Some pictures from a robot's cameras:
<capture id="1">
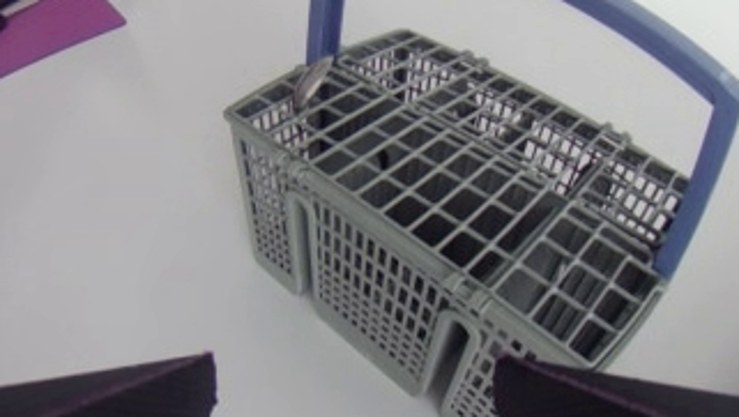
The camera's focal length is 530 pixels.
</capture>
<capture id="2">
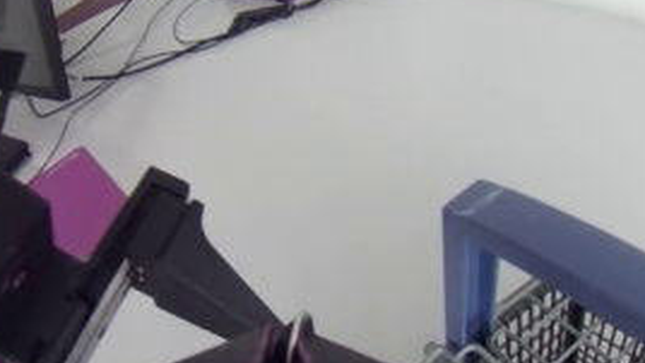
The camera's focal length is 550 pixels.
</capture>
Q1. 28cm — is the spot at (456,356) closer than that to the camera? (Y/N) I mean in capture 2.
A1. Y

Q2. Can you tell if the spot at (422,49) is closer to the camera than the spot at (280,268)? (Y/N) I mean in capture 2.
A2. N

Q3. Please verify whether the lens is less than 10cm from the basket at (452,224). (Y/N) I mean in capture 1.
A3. N

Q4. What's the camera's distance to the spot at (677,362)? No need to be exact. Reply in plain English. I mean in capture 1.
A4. Estimated at 30cm.

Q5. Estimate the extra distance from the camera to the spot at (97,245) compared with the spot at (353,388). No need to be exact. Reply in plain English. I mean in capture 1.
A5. By about 6cm.

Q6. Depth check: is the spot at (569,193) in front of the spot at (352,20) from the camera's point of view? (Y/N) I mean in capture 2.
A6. Y

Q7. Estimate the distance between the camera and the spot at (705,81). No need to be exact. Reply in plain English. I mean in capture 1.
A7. Estimated at 15cm.

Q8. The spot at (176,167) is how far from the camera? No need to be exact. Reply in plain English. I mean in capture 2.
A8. I'd say 60cm.

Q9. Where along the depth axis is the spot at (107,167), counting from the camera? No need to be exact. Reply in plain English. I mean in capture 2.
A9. Maybe 66cm.

